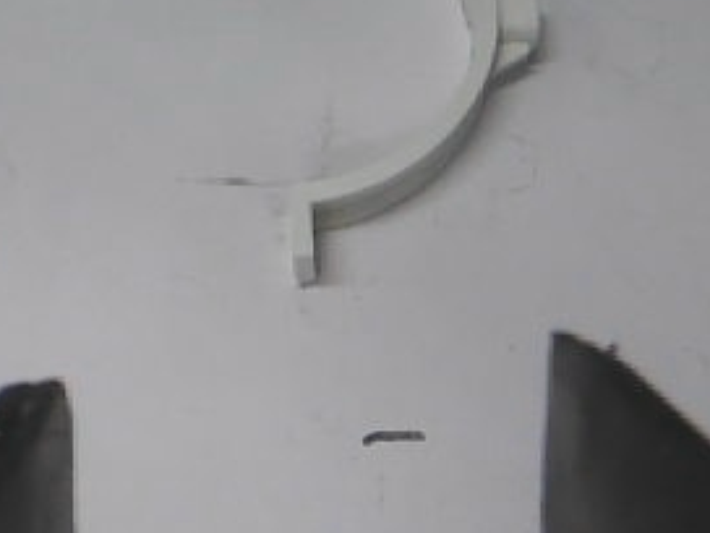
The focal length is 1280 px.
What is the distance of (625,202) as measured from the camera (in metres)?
0.36

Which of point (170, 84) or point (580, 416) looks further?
point (170, 84)

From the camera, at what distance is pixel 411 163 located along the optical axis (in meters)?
0.34

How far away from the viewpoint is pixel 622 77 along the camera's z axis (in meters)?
0.38

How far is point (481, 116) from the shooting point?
37.2 centimetres

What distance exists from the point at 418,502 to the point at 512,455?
0.088ft

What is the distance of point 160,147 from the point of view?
0.37 m

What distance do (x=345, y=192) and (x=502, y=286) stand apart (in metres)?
0.05

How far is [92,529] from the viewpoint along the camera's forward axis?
1.075ft

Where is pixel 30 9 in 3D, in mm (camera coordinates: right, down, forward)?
(-99, -78, 381)

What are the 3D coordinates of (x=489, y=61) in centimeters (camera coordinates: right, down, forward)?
(3.8, -5.8, 36.1)

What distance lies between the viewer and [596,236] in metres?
0.36

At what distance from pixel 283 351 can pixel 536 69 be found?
113 mm

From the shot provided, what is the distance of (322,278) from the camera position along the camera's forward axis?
353 millimetres

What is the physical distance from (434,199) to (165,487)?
0.11 m

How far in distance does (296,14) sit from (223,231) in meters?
0.07

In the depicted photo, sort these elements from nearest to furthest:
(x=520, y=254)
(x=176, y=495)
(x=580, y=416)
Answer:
1. (x=580, y=416)
2. (x=176, y=495)
3. (x=520, y=254)

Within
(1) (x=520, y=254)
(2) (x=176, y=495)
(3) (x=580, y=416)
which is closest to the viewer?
(3) (x=580, y=416)

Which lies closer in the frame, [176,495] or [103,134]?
[176,495]

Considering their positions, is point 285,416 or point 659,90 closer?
point 285,416

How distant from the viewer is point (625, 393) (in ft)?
0.35

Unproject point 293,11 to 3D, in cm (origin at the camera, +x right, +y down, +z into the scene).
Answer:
(-1.8, -7.7, 38.3)

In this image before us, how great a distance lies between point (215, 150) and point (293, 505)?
0.10 m
